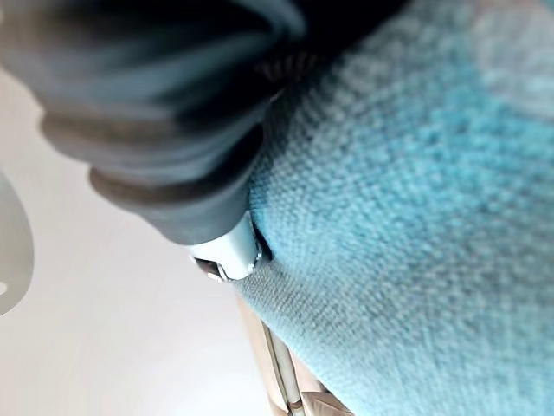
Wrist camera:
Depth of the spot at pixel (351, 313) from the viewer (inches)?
The range from the camera to the spot at pixel (351, 313) is 3 inches.
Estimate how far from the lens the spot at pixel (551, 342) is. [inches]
The distance from the camera to the spot at pixel (551, 342) is 2 inches.
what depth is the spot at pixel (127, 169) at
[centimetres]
The distance between the lens and the spot at pixel (127, 169) is 6 centimetres.
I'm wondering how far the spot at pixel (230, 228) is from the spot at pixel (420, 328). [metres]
The distance of the spot at pixel (420, 328) from the spot at pixel (230, 228) is about 0.06 metres.
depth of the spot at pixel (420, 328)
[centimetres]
The spot at pixel (420, 328) is at a depth of 7 centimetres.
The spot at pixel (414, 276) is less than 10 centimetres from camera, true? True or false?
True
